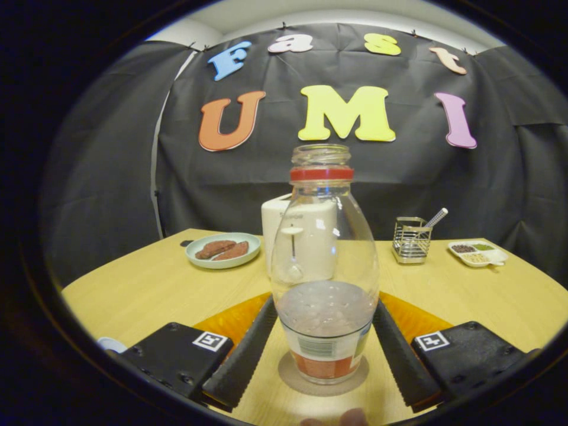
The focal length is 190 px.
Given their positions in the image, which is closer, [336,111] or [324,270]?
[324,270]

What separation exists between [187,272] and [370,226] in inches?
22.60

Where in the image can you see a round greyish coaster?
[293, 381]

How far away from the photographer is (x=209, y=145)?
0.786m

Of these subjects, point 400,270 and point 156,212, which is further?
point 156,212

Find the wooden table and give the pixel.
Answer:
[145,284]

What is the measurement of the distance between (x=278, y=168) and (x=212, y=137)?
0.385 meters

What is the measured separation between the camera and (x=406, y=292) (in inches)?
10.46

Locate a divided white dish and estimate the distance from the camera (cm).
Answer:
[478, 253], 28.4 cm

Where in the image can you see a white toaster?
[274,222]

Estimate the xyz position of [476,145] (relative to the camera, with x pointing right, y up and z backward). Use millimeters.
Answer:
(718, 325, -422)

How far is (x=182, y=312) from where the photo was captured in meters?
0.271

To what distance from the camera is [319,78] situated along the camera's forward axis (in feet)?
2.000

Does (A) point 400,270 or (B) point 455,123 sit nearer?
(A) point 400,270

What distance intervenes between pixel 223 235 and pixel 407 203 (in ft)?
2.017

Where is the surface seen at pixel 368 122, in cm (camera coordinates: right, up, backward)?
(28.0, 37.2, -56.8)

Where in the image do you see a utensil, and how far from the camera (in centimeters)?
[438, 217], 30.1 centimeters

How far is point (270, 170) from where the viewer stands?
2.286ft

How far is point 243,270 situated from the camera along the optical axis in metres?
0.412

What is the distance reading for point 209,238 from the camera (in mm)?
563

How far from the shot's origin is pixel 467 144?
17.24 inches

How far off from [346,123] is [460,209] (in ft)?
1.834

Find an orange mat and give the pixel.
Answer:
[231,319]
